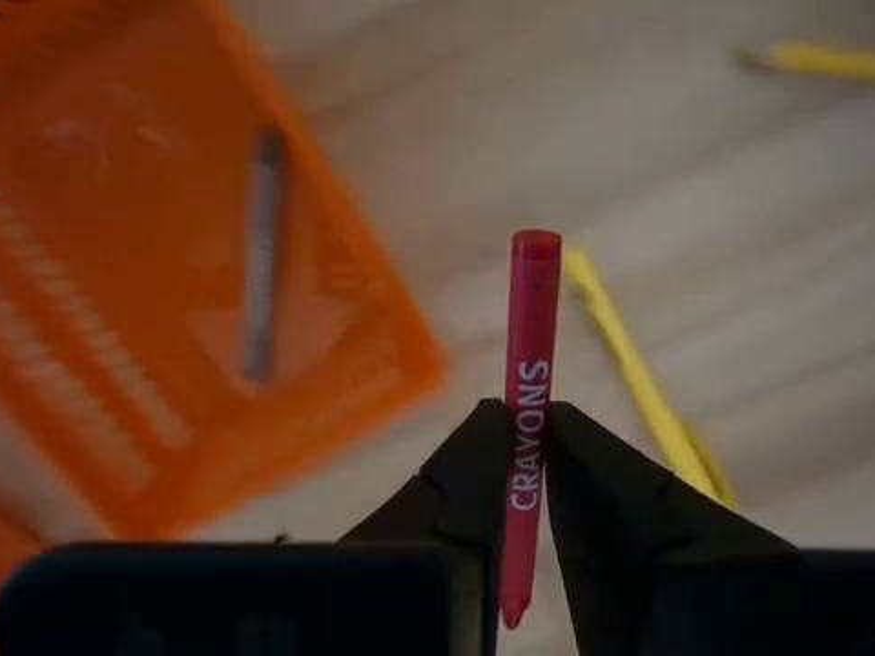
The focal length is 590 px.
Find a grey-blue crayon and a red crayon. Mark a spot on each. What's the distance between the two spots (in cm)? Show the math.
Grey-blue crayon: pixel (268, 164), depth ~ 19.1 cm
Red crayon: pixel (536, 252), depth ~ 8.3 cm
Difference in the image plane ~ 8.8 cm
Depth difference = 19.1 - 8.3 = 10.8 cm
Distance = sqrt(difference in the image plane**2 + depth difference**2) = sqrt(8.8**2 + 10.8**2) = 13.9 cm
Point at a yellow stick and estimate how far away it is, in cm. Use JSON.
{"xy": [693, 465], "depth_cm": 22.8}
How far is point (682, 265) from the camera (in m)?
0.216
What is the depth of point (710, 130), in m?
0.204
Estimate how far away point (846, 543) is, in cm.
25.5
